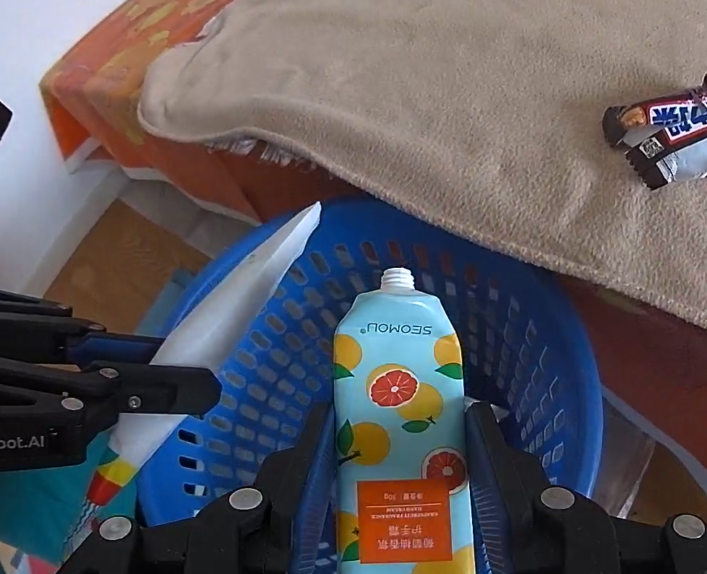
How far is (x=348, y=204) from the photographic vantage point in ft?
0.844

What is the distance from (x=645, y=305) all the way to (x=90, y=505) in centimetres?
22.9

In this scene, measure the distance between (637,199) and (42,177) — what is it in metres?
0.892

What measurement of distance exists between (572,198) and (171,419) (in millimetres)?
182

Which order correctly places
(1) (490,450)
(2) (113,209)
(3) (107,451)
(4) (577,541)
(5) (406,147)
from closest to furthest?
(4) (577,541)
(1) (490,450)
(3) (107,451)
(5) (406,147)
(2) (113,209)

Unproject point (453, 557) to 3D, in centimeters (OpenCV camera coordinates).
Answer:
(2.3, 6.7, 9.4)

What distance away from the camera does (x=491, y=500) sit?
0.082m

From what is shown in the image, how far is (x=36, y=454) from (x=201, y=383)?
0.262 feet

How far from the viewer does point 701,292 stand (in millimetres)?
126

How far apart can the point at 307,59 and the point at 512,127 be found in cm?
14.3

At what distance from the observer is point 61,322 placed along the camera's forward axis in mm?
164

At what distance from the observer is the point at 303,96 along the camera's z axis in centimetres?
23.3

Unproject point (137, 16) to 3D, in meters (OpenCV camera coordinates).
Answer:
(-0.327, -0.395, 0.509)

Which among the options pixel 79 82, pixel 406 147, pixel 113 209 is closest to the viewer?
pixel 406 147

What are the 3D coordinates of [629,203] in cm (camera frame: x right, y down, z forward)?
(10.6, -3.4, 14.7)

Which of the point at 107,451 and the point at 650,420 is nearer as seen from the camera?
the point at 107,451

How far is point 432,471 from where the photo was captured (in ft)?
0.347

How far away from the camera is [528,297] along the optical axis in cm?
21.8

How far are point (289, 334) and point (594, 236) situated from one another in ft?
0.801

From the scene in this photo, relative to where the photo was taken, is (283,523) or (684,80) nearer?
(283,523)

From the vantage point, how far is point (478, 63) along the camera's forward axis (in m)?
0.210

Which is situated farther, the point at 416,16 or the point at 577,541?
the point at 416,16

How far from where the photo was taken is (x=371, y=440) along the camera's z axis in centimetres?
11.1
